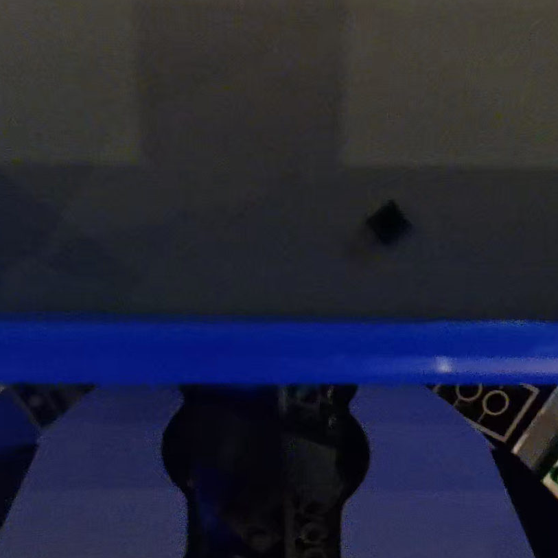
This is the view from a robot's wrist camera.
the surface at x=263, y=277 depth: 14.7 centimeters
lens-to-surface at x=209, y=459 distance: 14.4 centimeters
the surface at x=259, y=261 depth: 14.7 centimeters
depth to the surface at x=305, y=221: 14.7 centimeters
the surface at x=66, y=242 z distance from camera: 14.5 centimeters
